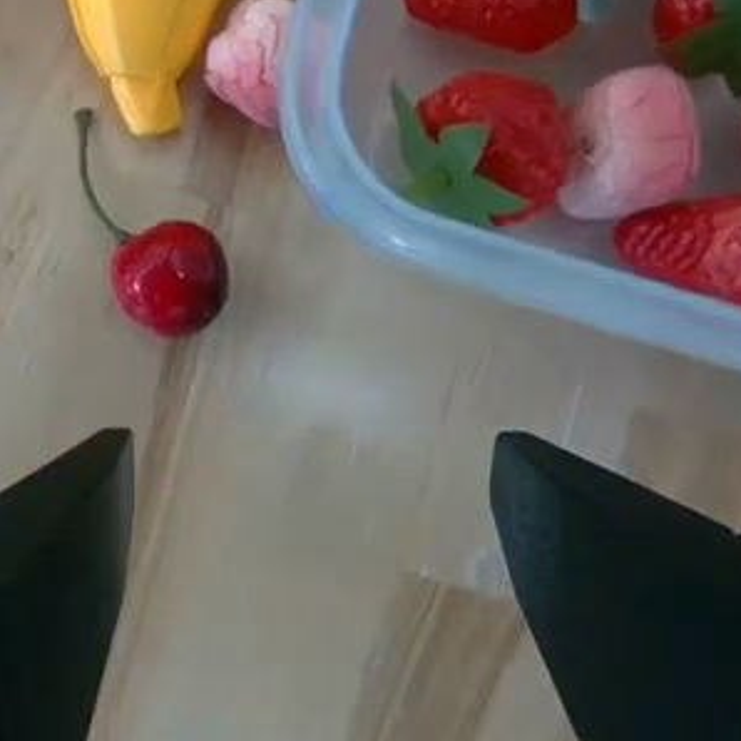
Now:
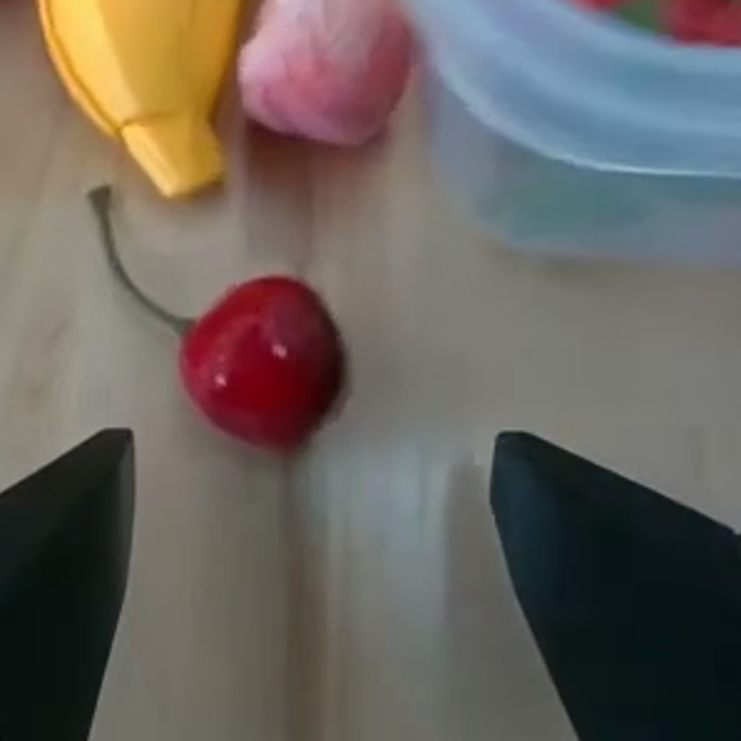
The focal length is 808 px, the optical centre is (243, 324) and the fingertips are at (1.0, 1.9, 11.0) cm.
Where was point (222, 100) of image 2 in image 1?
[190, 71]
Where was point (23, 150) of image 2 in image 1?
[34, 57]
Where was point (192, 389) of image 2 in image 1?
[116, 286]
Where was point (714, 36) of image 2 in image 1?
[515, 158]
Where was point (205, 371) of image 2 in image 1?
[127, 277]
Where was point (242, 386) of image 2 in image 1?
[149, 294]
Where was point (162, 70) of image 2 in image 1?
[147, 47]
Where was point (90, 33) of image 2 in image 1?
[100, 6]
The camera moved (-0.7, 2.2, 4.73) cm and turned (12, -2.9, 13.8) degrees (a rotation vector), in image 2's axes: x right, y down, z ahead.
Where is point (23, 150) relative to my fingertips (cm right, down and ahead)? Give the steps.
Same point in image 1: (34, 57)
Lens distortion: small
With the camera's turn undone = (34, 57) rotated by (-12, 2.9, -13.8) degrees = (49, 285)
Parallax in y = 285 - 150 = 135 px
Pixels from centre = 285 - 324 = -39 px
Depth = (focal length * move down - pixels from centre * move ahead) / parallax = (808 * 2.2 - (-39) * 4.73) / 135 = (1777.6 - (-184.47)) / 135 = 1962.07 / 135 = 14.5 cm
Right of the camera = (x - centre x) * depth / focal length = (23 - 243) * 14.5 / 808 = -3.9 cm
Down from the camera = (y - centre y) * depth / focal length = (150 - 324) * 14.5 / 808 = -3.1 cm
Offset = (right, down, depth) - fingertips = (-3.9, -3.1, 14.5) - (1.0, 1.9, 11.0) = (-4.9, -5.0, 3.5) cm
If I closed now, would that point be between the fingertips? no
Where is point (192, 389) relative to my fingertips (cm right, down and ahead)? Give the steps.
Same point in image 1: (116, 286)
Lens distortion: small
With the camera's turn undone = (116, 286) rotated by (-12, 2.9, -13.8) degrees = (171, 482)
Parallax in y = 482 - 389 = 93 px
Pixels from centre = 482 - 324 = 158 px
Depth = (focal length * move down - pixels from centre * move ahead) / parallax = (808 * 2.2 - 158 * 4.73) / 93 = (1777.6 - 747.34) / 93 = 1030.26 / 93 = 11.1 cm
Right of the camera = (x - centre x) * depth / focal length = (192 - 243) * 11.1 / 808 = -0.7 cm
Down from the camera = (y - centre y) * depth / focal length = (389 - 324) * 11.1 / 808 = 0.9 cm
Offset = (right, down, depth) - fingertips = (-0.7, 0.9, 11.1) - (1.0, 1.9, 11.0) = (-1.7, -1.0, 0.1) cm
If I closed now, would that point be between the fingertips? yes
